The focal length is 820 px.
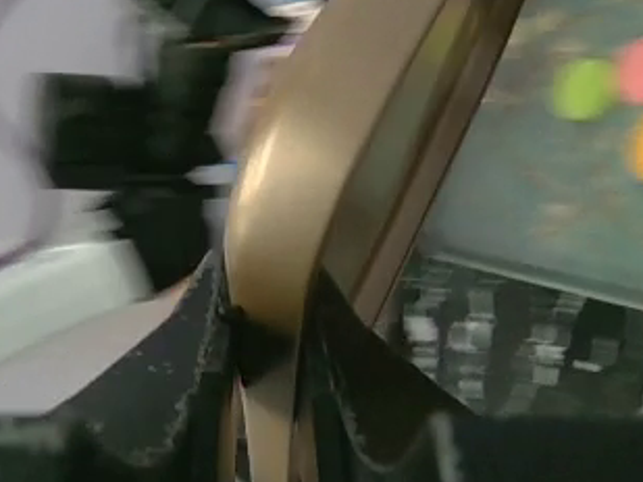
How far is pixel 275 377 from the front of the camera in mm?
124

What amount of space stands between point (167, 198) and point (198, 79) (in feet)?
0.255

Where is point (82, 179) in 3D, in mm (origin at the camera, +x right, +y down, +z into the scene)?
(-142, -36, 476)

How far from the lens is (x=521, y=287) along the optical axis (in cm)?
60.4

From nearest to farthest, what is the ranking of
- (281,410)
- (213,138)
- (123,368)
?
(123,368)
(281,410)
(213,138)

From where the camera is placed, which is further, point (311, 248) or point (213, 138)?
point (213, 138)

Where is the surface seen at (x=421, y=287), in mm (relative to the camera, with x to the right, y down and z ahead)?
(82, 38, 691)

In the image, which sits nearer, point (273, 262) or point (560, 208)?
point (273, 262)

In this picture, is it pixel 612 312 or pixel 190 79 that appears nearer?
pixel 190 79

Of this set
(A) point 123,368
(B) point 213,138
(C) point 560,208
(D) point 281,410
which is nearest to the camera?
(A) point 123,368

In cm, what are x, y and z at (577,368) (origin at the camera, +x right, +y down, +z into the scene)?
(16.7, 8.3, 55.1)

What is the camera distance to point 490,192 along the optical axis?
640 millimetres

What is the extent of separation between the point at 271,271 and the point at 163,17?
1.231 ft

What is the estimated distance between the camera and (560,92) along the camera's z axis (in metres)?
0.595

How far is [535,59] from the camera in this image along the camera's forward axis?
624 mm

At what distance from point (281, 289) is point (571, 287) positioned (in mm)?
483

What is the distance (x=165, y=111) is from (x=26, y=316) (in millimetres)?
151

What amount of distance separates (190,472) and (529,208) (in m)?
0.564

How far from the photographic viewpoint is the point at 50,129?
1.509 feet

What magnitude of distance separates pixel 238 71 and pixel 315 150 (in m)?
0.388

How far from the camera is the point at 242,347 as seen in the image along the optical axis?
0.122m

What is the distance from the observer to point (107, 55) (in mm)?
858

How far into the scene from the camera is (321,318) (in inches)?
4.27
